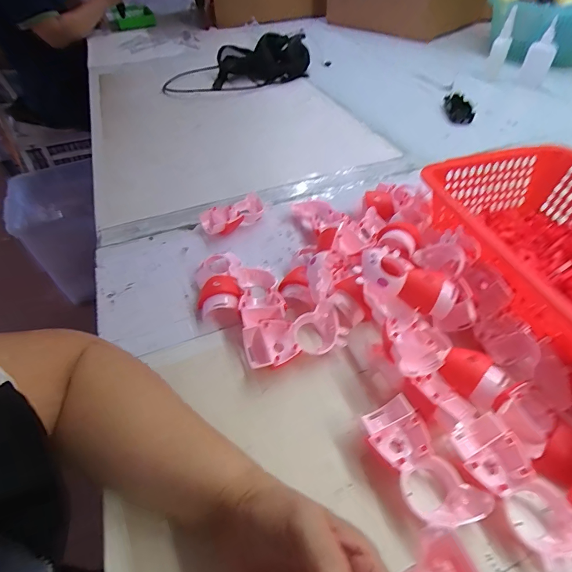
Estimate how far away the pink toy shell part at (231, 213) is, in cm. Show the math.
Opposite edges: (201, 227), (263, 205)
True span: about 9.6 cm
Span in the image = sqrt((263 - 201)^2 + (227 - 205)^2) = 66 px
Focal length: about 370 px
Depth = focal length * true span / span in the image = 370 * 9.6 / 66 = 53.8 cm
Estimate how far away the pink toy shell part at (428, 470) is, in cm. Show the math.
Opposite edges: (373, 411), (472, 523)
True span: about 12.1 cm
Span in the image = sqrt((472 - 373)^2 + (523 - 411)^2) = 149 px
Depth = focal length * true span / span in the image = 370 * 12.1 / 149 = 30.0 cm
